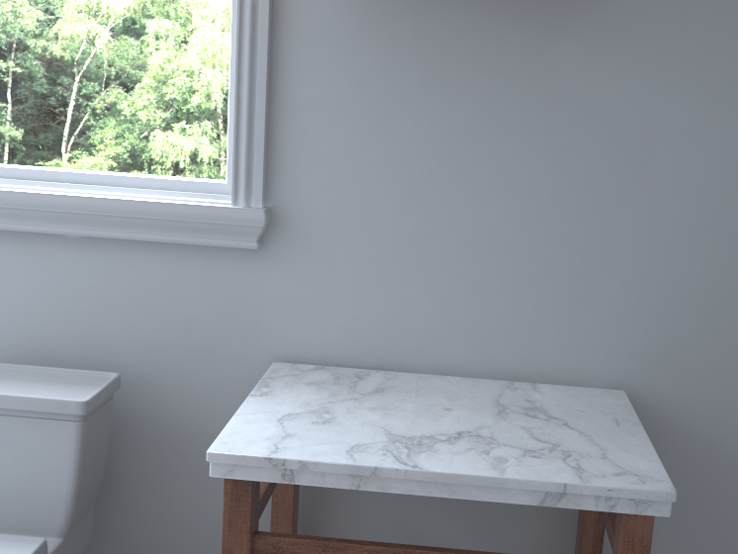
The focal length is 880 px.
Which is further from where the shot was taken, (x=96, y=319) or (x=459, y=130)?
(x=96, y=319)

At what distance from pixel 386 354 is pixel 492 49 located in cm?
74

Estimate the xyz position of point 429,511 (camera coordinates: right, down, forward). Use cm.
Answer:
(15, 57, 215)

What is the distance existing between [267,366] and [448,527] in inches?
23.3

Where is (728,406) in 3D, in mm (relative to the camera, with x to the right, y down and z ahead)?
(840, 302, 2016)

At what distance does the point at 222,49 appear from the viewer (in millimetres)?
13920

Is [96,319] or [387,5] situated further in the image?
[96,319]

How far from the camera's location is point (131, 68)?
1372 cm

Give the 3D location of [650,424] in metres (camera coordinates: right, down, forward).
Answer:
(0.66, 0.35, 2.05)

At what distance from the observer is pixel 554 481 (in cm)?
153

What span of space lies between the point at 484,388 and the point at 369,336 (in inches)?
11.7

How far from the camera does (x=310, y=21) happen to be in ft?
6.40

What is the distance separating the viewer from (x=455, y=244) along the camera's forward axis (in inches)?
79.3

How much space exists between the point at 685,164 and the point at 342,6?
2.76ft

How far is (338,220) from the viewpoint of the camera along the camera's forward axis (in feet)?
6.68

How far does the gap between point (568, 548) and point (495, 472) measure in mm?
712

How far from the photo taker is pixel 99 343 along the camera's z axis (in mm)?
2164

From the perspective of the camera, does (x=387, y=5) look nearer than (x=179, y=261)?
Yes

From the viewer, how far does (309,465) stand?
1.57 meters

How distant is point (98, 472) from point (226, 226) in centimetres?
64

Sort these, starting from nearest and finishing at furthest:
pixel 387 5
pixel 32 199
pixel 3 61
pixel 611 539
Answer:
pixel 611 539
pixel 387 5
pixel 32 199
pixel 3 61

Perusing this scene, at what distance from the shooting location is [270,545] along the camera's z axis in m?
1.65

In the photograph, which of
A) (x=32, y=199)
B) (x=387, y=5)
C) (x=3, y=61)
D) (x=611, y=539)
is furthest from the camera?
(x=3, y=61)
